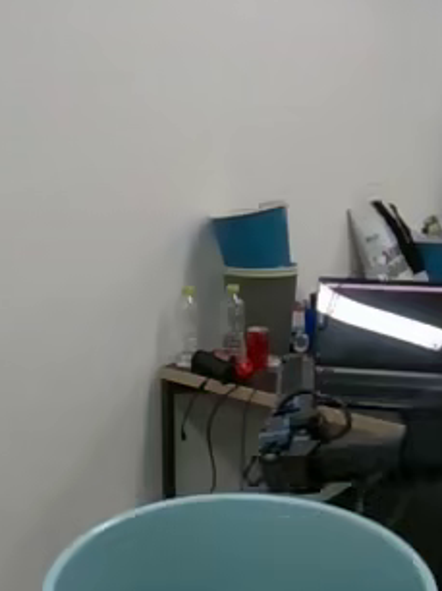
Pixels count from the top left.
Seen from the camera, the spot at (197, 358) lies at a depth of 73.1 in.
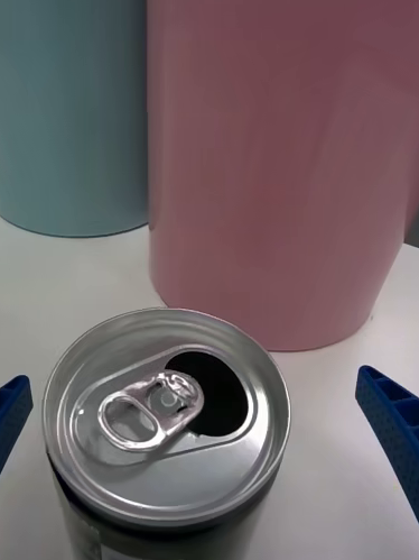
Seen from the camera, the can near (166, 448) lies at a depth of 3.5 in.
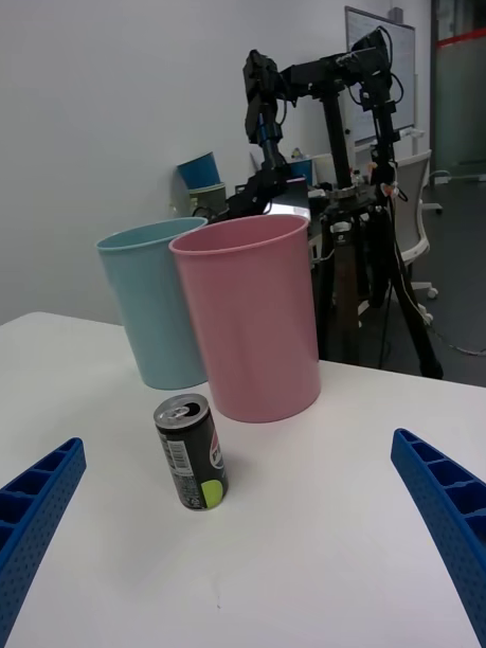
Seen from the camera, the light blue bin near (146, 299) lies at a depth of 21.8 in.
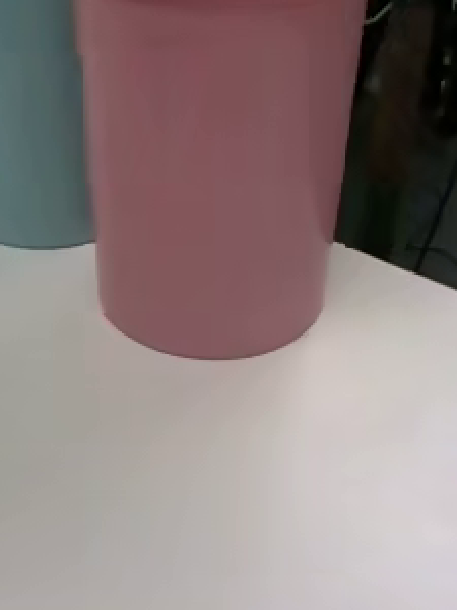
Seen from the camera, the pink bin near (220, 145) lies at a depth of 15.2 in.
